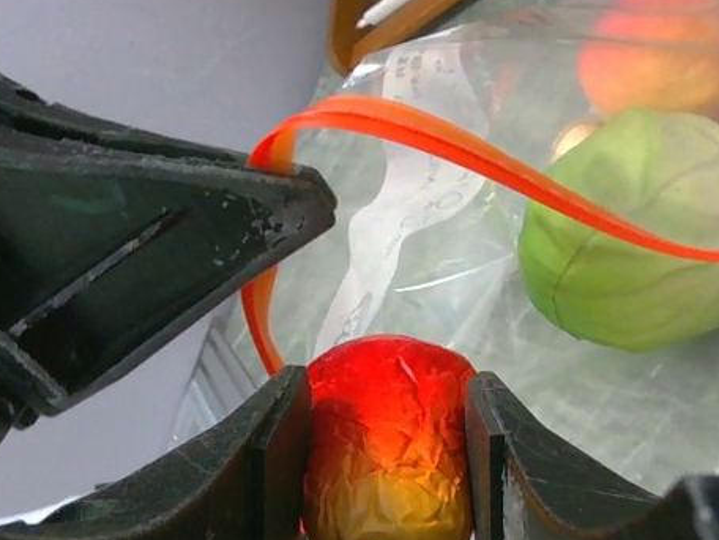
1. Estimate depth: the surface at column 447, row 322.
431 millimeters
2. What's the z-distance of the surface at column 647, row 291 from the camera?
241 millimeters
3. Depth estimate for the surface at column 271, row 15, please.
642 millimeters
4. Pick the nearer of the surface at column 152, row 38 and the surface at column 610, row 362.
the surface at column 610, row 362
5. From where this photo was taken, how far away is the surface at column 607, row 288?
245 millimeters
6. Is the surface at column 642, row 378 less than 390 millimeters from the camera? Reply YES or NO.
YES
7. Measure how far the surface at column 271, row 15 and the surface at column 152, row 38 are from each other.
109 millimeters
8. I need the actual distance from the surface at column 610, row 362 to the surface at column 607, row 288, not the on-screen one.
95 millimeters
